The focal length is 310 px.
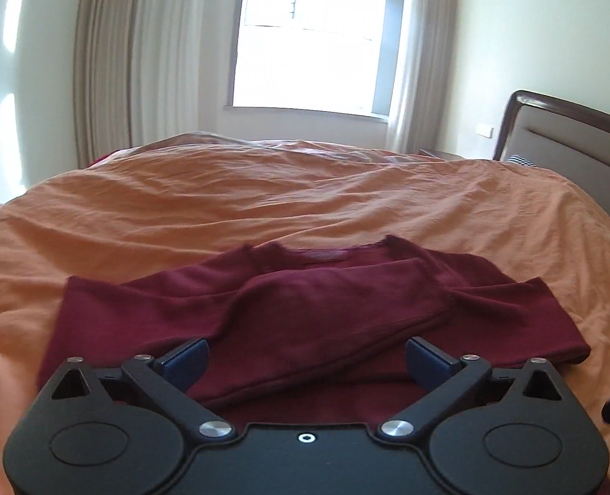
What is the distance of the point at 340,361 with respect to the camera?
0.208 meters

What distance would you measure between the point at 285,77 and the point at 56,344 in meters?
3.043

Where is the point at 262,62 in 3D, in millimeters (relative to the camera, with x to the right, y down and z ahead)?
(-396, -1757, 2561)

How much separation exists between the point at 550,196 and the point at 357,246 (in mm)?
608

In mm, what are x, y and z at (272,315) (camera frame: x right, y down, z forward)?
(-24, 51, 230)

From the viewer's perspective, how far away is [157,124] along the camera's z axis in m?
2.113

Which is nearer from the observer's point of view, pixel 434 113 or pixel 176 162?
pixel 176 162

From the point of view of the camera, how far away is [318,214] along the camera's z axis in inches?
16.55

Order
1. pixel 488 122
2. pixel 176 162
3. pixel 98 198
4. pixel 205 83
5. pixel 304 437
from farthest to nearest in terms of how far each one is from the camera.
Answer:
pixel 205 83 → pixel 488 122 → pixel 176 162 → pixel 98 198 → pixel 304 437

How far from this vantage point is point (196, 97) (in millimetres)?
2111

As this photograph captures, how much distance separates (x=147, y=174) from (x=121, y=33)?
228.5 centimetres

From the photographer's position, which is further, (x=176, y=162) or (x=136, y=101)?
(x=136, y=101)

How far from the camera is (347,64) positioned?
276.1 cm

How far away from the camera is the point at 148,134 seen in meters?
2.151

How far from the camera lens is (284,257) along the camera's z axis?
1.016ft

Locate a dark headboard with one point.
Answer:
(572, 145)

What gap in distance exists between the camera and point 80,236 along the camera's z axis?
0.297m

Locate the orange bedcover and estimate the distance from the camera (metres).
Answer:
(262, 195), 0.457 metres

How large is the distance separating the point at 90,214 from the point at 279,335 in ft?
1.067
